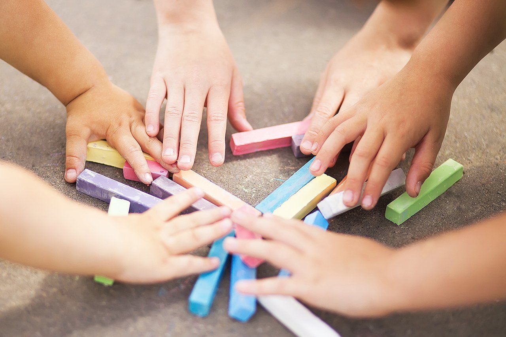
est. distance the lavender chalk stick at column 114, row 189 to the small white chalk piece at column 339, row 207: 17.0 centimetres
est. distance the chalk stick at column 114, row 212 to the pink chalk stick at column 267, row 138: 15.0 centimetres
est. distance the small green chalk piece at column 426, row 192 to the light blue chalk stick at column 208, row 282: 18.3 centimetres
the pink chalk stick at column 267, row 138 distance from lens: 57.4 centimetres
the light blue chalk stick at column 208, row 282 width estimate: 1.4 centimetres
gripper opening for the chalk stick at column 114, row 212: 1.4 centimetres
